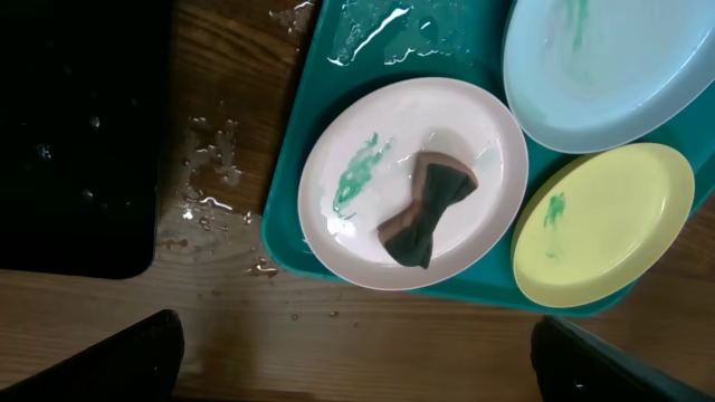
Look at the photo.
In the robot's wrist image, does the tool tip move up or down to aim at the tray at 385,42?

Up.

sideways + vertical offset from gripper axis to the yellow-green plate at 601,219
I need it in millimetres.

Right by 245 millimeters / down by 104 millimeters.

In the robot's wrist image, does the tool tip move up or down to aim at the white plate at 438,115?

Up.

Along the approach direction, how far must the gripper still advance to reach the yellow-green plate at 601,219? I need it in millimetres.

~249 millimeters.

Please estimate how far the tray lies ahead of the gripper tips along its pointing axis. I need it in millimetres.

~196 millimeters.

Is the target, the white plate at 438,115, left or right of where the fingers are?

Right.

